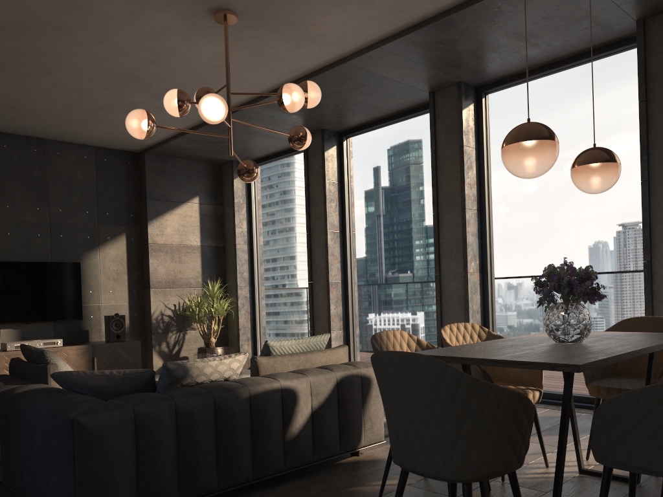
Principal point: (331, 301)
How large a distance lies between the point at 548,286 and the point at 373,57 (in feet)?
9.40

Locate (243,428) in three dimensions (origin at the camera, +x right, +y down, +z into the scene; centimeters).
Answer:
(-45, 65, 292)

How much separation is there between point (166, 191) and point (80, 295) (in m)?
1.81

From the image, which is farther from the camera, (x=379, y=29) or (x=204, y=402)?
(x=379, y=29)

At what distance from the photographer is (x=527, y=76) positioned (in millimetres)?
2474

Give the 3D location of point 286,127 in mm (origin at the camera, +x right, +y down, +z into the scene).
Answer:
(-524, -2022, 6653)

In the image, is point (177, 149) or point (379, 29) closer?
point (379, 29)

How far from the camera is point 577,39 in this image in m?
4.57

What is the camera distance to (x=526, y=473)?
3202 mm

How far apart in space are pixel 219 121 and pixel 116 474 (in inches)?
88.8

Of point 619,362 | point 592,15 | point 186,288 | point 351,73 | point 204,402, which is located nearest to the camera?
point 204,402

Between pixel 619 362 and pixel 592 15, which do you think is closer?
pixel 619 362

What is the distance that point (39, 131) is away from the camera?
6.65 m

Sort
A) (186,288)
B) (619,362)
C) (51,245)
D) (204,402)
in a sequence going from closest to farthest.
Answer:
(204,402), (619,362), (51,245), (186,288)

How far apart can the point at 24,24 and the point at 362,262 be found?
4024 mm

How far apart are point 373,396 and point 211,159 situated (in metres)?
5.52

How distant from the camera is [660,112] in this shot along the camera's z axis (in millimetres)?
4207

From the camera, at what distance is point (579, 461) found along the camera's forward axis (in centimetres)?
319

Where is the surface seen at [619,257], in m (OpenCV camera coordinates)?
(2.37, -0.36, 4.70)

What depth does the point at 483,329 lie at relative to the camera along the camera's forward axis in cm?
362

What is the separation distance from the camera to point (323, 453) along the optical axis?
3.32m

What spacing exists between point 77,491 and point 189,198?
6.15m

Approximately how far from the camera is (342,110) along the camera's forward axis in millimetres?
6117
